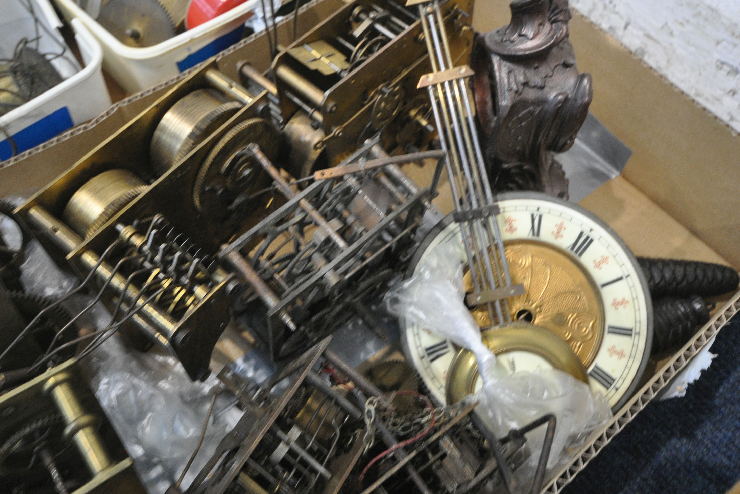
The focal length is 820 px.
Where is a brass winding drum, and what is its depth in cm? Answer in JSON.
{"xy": [188, 126], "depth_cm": 59.1}
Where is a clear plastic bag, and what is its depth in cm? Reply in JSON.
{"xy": [495, 392], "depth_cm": 54.7}
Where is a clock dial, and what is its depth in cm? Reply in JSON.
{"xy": [556, 293], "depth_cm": 59.7}
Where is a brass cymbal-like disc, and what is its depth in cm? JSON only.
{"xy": [514, 357], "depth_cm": 55.8}
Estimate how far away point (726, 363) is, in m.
0.689
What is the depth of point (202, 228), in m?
0.616
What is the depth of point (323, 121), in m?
0.616
